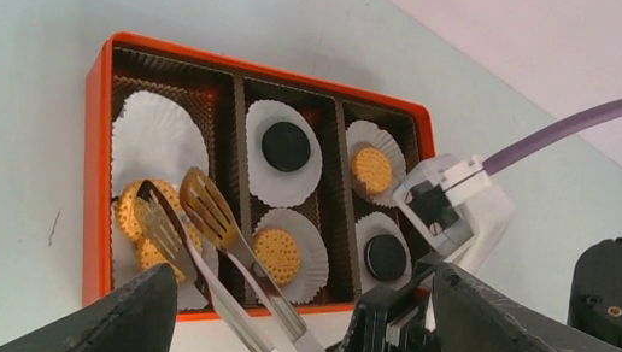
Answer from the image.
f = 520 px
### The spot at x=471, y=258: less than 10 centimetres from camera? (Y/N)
N.

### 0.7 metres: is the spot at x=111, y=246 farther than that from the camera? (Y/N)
N.

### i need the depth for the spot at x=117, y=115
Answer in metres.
0.395 metres.

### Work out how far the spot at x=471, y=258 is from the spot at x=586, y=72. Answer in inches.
23.2 inches.

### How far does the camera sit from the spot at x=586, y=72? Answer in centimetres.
70.2 centimetres.

